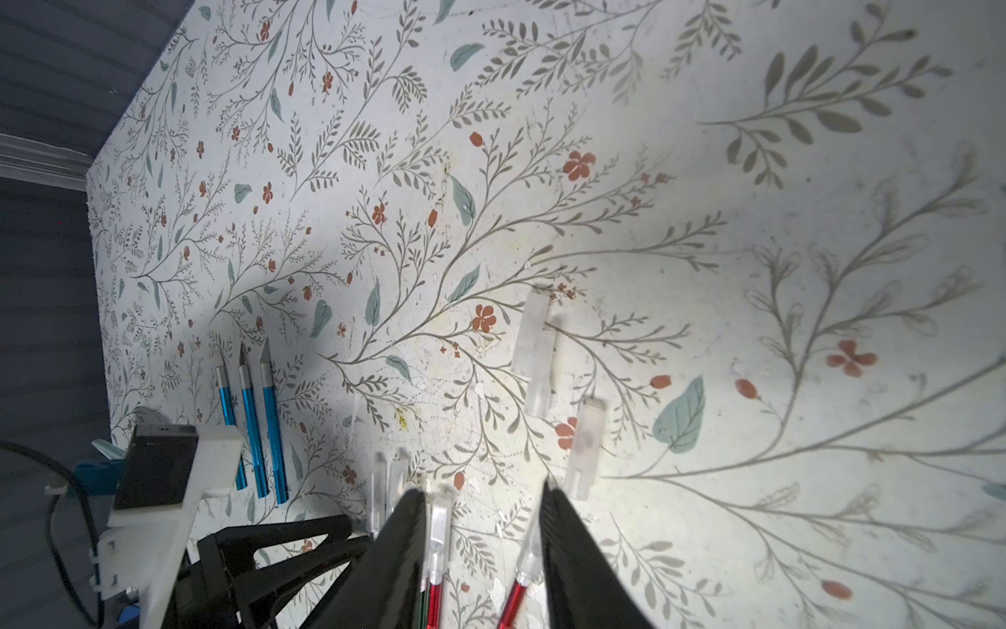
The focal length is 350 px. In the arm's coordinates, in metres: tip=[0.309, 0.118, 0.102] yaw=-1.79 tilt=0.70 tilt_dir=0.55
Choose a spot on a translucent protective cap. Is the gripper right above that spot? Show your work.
Translucent protective cap: pixel (581, 468)
Where the gripper would land: (580, 425)
Error right in the picture: about 0.002 m
Error up in the picture: about -0.017 m
Picture right, in the arm's axes = (cos(yaw), sin(yaw)) = (cos(-1.79), sin(-1.79)) = (-0.217, -0.976)
Picture up, in the arm's axes = (-sin(yaw), cos(yaw)) = (0.976, -0.217)
Move = error right * picture right + error up * picture up = 0.002 * (-0.217, -0.976) + (-0.017) * (0.976, -0.217) = (-0.017, 0.002) m
New position = tip + move = (0.309, 0.118) + (-0.017, 0.002) = (0.292, 0.120) m
Distance to move = sqrt((-0.017)^2 + 0.002^2) = 0.017 m
Lined up (within 0.02 m)? 0.017 < 0.02, so yes
